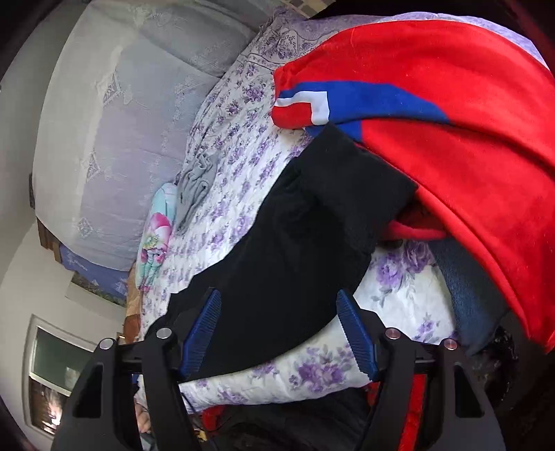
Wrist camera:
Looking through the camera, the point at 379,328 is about 8 cm away.
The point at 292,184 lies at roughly 17 cm from the camera.
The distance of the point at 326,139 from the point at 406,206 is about 8 cm.
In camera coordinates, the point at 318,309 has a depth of 15 cm.
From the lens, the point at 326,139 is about 15 cm away.
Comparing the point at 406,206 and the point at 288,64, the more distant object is the point at 288,64.
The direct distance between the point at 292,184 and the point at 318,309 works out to 10 cm.
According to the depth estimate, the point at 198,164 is 62 cm from the camera.
